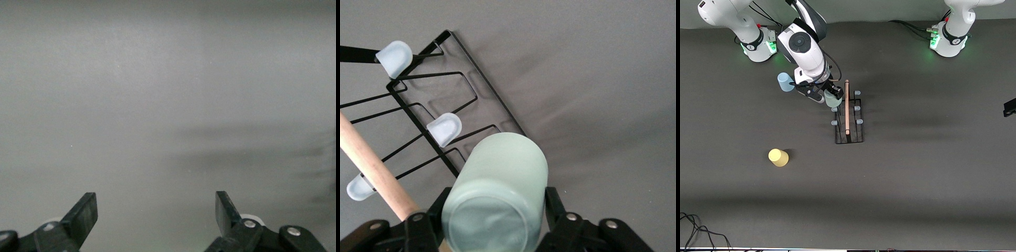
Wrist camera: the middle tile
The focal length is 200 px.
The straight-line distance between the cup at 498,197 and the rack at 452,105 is 222mm.
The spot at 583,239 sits 100mm from the camera.
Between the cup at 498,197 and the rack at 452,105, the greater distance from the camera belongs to the rack.
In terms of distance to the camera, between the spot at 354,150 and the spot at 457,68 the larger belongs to the spot at 457,68.
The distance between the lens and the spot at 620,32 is 256mm.
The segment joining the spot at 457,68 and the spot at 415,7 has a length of 98mm.
